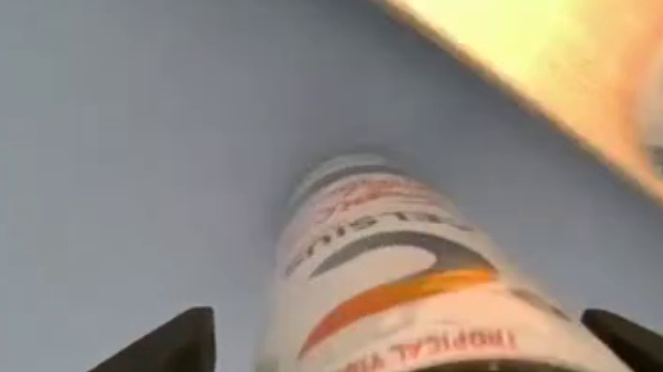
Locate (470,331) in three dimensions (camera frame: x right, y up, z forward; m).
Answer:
(0.016, -0.017, 0.070)

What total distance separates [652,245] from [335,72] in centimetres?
14.2

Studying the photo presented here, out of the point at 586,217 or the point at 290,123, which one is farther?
the point at 586,217

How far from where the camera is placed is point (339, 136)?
20.9 centimetres

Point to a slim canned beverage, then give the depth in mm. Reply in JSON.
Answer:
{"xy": [393, 316], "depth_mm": 77}

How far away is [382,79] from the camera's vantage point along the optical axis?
0.21 m

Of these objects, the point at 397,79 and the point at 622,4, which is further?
the point at 397,79

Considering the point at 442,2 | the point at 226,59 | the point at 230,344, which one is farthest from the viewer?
the point at 230,344

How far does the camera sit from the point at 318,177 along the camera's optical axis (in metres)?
0.20

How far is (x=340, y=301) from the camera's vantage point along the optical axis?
3.43 inches

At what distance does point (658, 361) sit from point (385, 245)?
44 mm

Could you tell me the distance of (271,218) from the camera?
21.2 cm

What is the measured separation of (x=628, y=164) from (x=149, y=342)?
0.485ft

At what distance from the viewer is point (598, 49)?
0.17 m

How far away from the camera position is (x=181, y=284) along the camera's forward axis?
8.40 inches

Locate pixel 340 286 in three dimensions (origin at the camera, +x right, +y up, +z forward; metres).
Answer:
(0.001, -0.015, 0.092)

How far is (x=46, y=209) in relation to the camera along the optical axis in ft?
0.66

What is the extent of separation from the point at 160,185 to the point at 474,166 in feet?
0.36
